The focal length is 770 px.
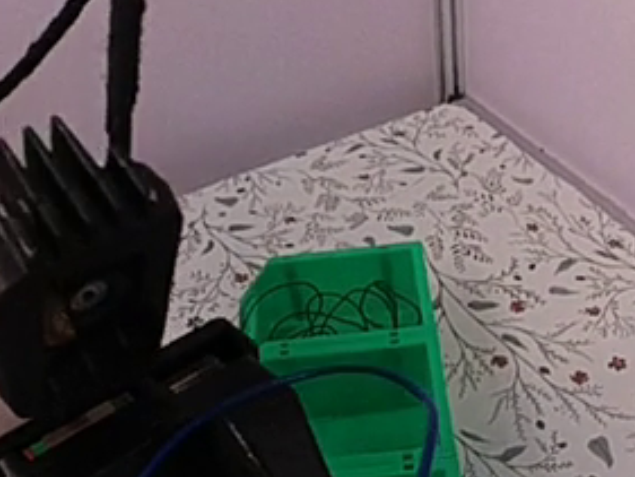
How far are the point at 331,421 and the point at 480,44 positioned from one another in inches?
23.52

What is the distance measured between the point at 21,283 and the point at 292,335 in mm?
617

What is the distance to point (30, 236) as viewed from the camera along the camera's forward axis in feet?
0.390

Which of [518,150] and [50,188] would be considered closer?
[50,188]

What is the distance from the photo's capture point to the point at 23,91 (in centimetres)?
86.6

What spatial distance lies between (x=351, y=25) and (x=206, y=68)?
0.667 ft

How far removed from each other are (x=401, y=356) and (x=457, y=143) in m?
0.440

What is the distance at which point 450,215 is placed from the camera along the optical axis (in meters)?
0.853

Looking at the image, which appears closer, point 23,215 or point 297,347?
point 23,215

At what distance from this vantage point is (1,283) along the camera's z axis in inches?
4.51

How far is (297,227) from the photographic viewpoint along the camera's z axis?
34.54 inches

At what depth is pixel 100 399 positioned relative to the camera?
0.584 ft

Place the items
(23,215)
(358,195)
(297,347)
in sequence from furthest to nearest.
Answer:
(358,195)
(297,347)
(23,215)

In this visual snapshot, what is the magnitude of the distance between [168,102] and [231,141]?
0.109 meters

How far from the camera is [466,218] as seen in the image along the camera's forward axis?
0.849 m

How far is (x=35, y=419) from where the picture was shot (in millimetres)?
170

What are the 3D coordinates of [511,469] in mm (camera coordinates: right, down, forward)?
(154, 185, 584)

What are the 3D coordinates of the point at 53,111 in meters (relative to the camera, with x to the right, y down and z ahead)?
(-0.322, -0.154, 0.895)

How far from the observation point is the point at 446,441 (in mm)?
522

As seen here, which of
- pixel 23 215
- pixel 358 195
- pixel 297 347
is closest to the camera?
pixel 23 215

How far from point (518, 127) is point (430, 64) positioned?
0.574ft

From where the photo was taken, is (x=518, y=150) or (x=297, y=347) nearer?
(x=297, y=347)

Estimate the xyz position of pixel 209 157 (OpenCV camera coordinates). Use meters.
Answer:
(-0.145, -0.108, 1.022)
